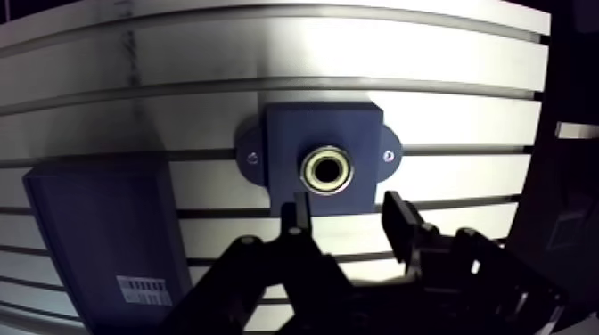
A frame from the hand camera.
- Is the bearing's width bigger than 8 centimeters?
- No
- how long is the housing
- 11.8 centimeters
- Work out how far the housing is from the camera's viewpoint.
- 21.3 centimeters
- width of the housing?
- 7.8 centimeters
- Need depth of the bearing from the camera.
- 21.7 centimeters
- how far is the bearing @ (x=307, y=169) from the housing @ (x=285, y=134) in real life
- 2.6 centimeters
